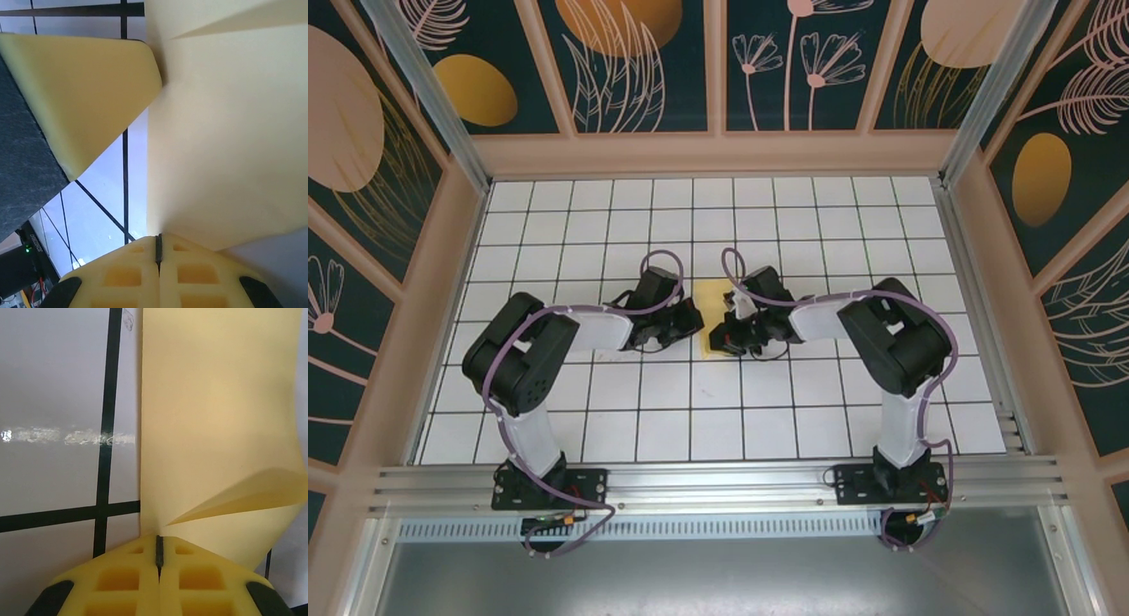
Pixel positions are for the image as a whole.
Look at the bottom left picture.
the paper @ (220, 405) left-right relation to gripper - Right
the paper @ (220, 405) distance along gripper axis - 36 mm
